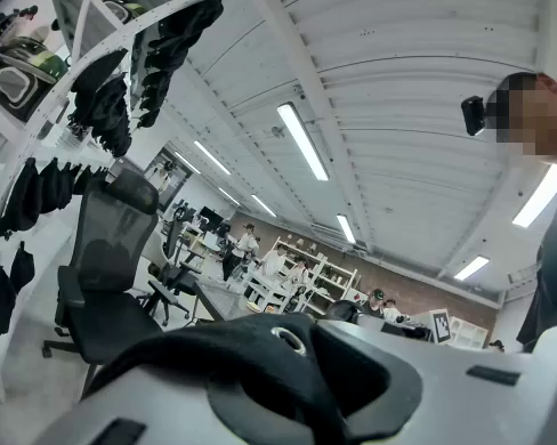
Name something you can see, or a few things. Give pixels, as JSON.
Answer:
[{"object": "bag", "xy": [277, 358]}]

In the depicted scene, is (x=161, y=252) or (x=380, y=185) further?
(x=380, y=185)

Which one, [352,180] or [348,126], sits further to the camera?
[352,180]

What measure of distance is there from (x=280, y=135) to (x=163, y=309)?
2597mm

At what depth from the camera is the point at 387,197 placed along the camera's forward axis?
2553 mm

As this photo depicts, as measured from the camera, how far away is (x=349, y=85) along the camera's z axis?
4.648 feet

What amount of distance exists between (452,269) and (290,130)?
4.418m

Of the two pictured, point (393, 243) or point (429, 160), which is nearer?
point (429, 160)

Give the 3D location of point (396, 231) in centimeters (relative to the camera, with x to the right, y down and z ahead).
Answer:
(255.6, 15.5, 319.3)

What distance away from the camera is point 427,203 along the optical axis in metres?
2.018

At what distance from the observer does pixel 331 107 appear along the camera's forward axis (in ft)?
5.854

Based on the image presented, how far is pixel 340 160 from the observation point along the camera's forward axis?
2.274 meters

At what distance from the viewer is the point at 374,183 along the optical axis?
8.083 ft

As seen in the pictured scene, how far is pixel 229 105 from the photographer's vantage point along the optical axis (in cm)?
281.0

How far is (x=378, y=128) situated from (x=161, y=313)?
325.3 cm

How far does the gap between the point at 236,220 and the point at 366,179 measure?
443.7 centimetres

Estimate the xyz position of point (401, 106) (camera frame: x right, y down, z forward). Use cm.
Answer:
(113.6, -117.7, 125.6)

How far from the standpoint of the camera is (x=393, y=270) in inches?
149.24
